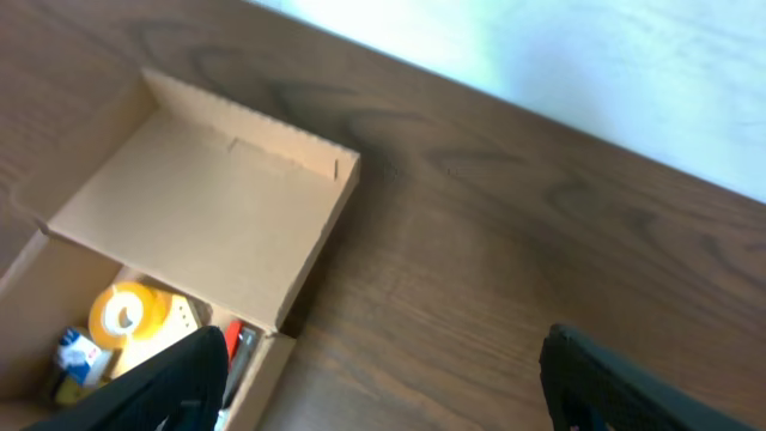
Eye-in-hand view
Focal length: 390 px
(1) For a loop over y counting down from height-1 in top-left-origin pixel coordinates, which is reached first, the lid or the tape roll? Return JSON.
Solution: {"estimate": "the tape roll"}
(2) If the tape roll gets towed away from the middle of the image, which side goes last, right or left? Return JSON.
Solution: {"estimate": "right"}
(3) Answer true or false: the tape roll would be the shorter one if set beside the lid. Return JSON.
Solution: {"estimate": "true"}
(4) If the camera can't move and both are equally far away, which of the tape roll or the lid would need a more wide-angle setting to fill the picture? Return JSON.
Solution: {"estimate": "the lid"}
